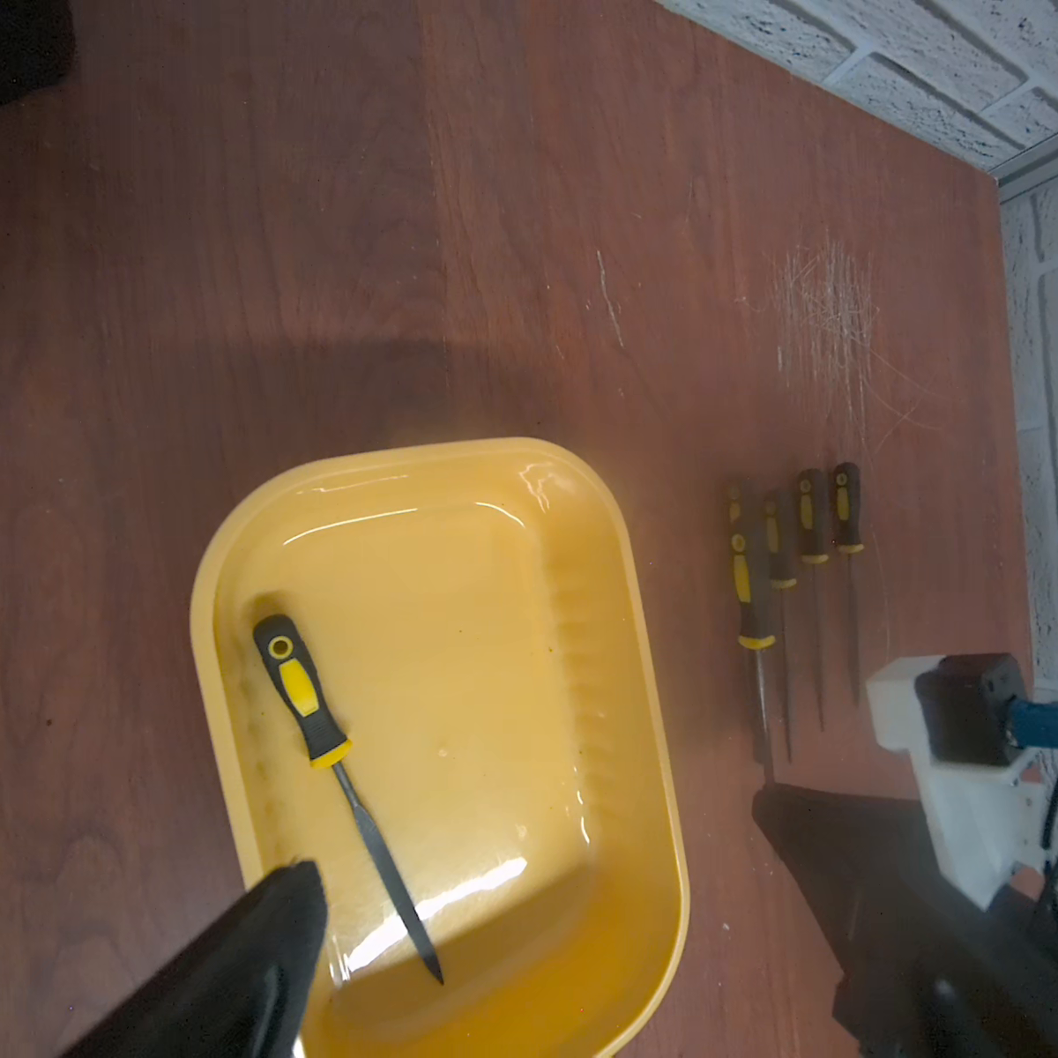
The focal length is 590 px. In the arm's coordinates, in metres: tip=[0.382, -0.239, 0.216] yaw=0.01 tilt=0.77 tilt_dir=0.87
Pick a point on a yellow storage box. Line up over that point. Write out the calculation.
Yellow storage box: pixel (485, 687)
Where the gripper would land: (363, 699)
Gap right in the image ≈ 0.057 m
Gap up in the image ≈ 0.001 m
Image right, in the arm's axes = (cos(yaw), sin(yaw)) = (cos(0.01), sin(0.01)) = (1.000, 0.010)
Image up, in the arm's axes = (-sin(yaw), cos(yaw)) = (-0.010, 1.000)
Move = gap right × image right + gap up × image up = 0.057 × (1.000, 0.010) + 0.001 × (-0.010, 1.000) = (0.057, 0.002) m
Target = tip + move = (0.382, -0.239) + (0.057, 0.002) = (0.439, -0.237) m
Length of the move = √(0.057² + 0.002²) = 0.057 m
Lined up already (within 0.02 m)? 0.057 ≥ 0.02, so no
